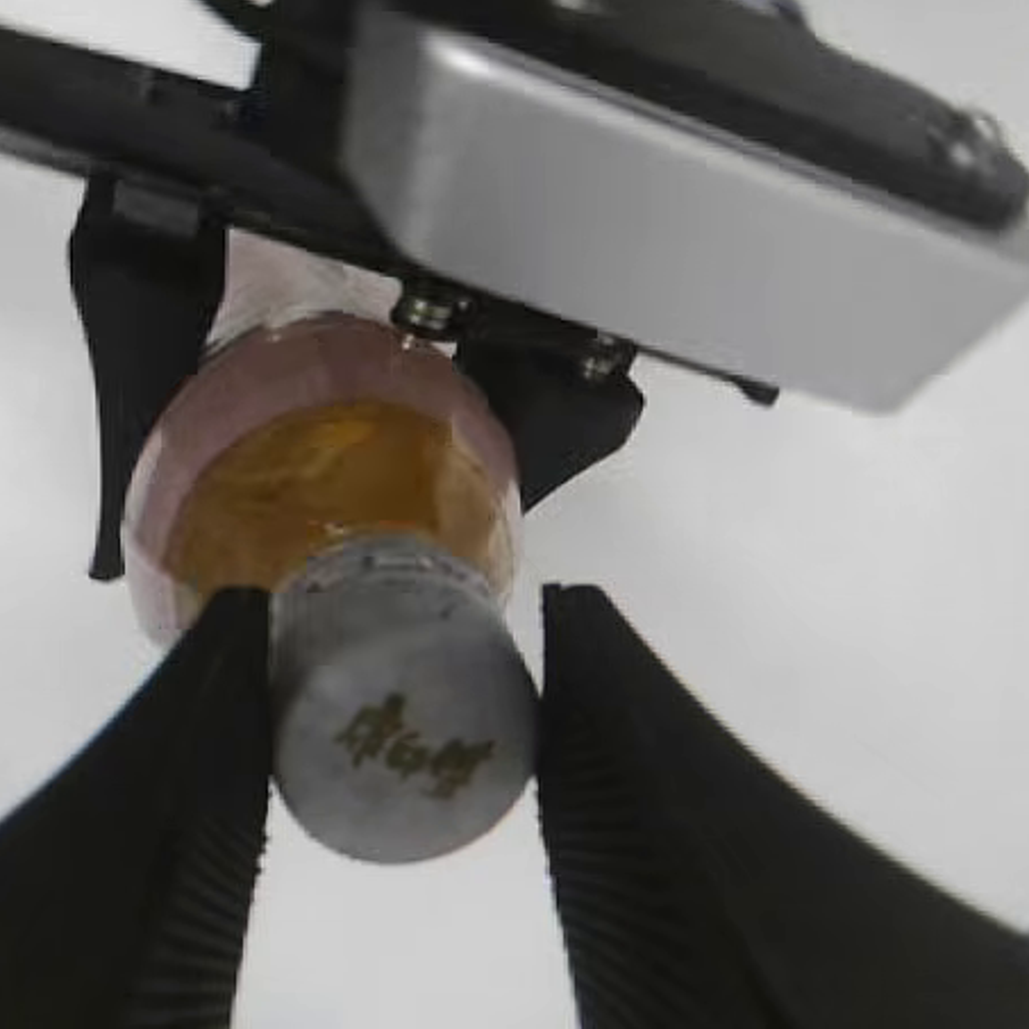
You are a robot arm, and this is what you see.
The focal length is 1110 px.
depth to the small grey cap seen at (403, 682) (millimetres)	109
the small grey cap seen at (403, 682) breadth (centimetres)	2.6
